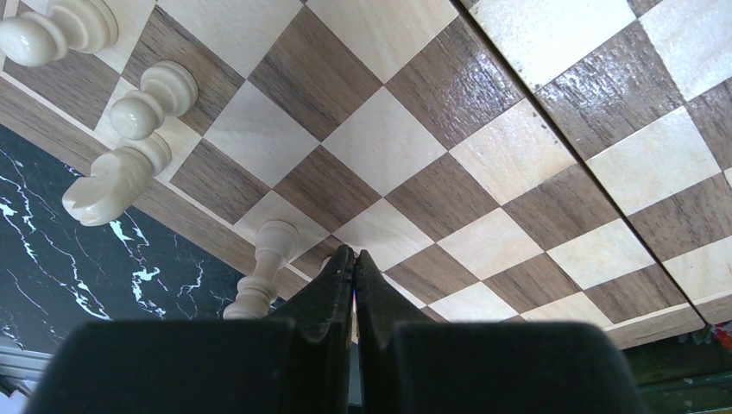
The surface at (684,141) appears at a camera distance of 11.0 centimeters.
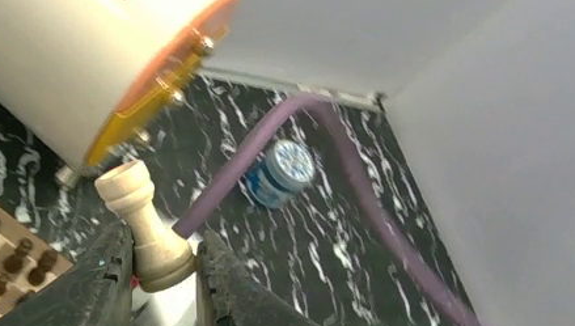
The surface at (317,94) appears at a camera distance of 99.9 centimeters.
